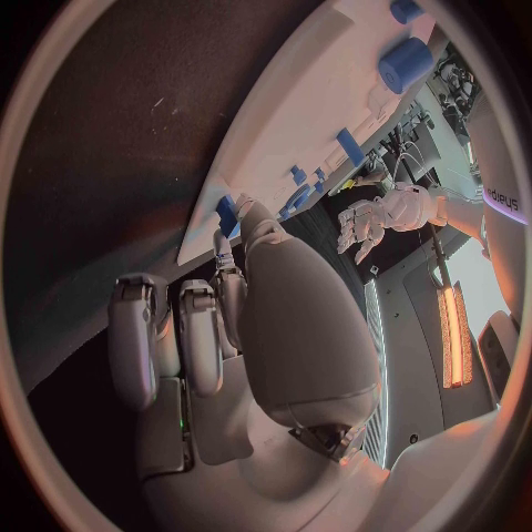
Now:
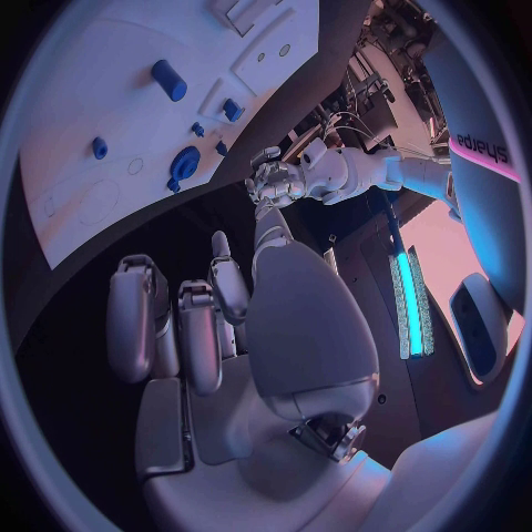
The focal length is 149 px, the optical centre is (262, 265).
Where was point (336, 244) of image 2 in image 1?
[378, 276]
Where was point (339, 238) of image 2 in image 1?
[381, 270]
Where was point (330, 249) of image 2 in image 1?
[371, 281]
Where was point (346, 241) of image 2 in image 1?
[388, 273]
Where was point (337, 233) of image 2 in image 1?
[379, 265]
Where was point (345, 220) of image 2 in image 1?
[388, 251]
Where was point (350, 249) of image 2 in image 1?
[392, 282]
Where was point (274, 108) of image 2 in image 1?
hidden
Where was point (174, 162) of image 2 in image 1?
[292, 195]
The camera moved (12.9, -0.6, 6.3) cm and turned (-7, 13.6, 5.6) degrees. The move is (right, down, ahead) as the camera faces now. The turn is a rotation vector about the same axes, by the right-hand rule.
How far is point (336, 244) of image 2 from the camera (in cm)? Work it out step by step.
In image 1: (378, 276)
Lens distortion: too large to triangulate
Depth: about 266.9 cm
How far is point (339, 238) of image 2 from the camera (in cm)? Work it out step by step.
In image 1: (381, 270)
Lens distortion: too large to triangulate
Depth: about 264.4 cm
